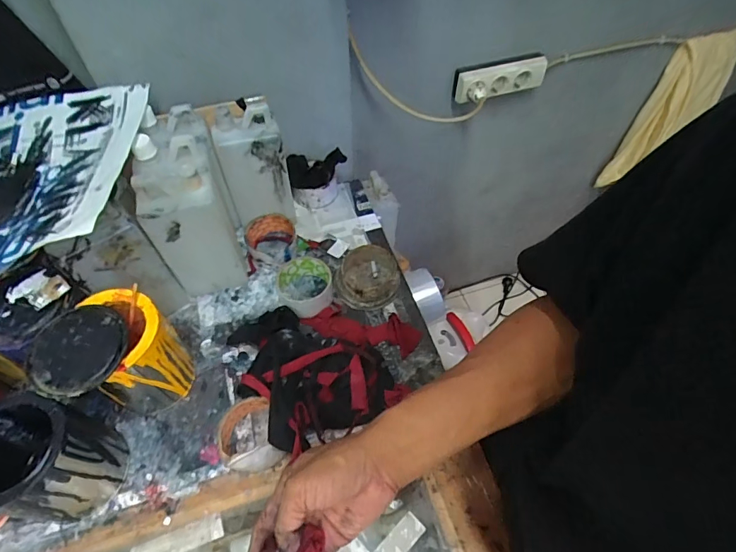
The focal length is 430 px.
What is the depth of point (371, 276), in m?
0.643
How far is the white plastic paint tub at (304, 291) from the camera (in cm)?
65.5
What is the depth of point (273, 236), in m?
0.681
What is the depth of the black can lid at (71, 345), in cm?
46.7
